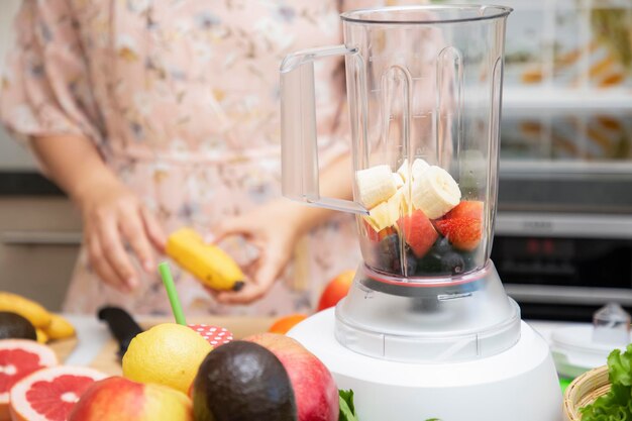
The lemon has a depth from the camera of 104 centimetres.
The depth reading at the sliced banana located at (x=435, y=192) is 108 centimetres.
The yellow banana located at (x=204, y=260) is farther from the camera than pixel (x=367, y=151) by 32 centimetres.
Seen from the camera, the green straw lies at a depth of 116 centimetres.
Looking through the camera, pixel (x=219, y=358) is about 96 centimetres away.
